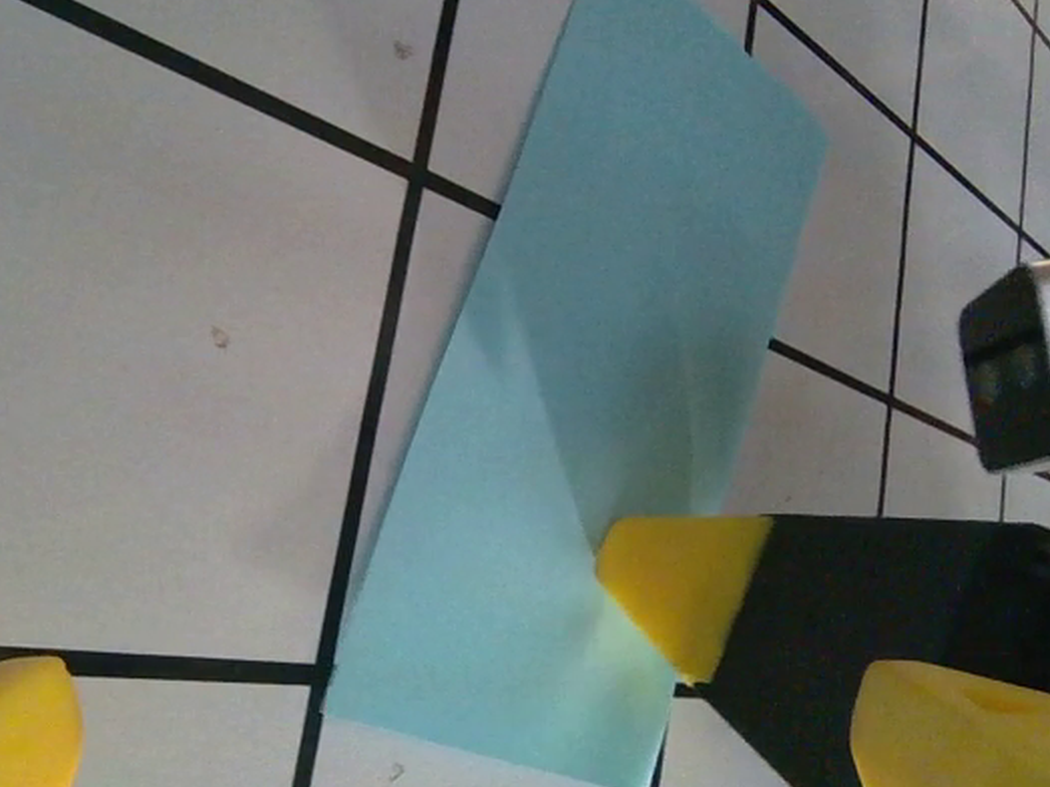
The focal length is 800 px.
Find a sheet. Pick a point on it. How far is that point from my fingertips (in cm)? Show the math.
Where the fingertips would meet: at (464, 699), depth: about 9.4 cm
Sheet: at (617, 366), depth: about 19.5 cm
Ahead = object depth - fingertip depth = 19.5 - 9.4 = 10.1 cm
Right of the fingertips: about 3.9 cm
Down from the fingertips: about -4.5 cm
Total distance = sqrt(ahead^2 + right^2 + down^2) = sqrt(10.1^2 + 3.9^2 + (-4.5)^2) = 11.7 cm
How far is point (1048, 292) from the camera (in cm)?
16.2
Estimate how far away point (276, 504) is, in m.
0.14
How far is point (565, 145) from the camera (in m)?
0.19
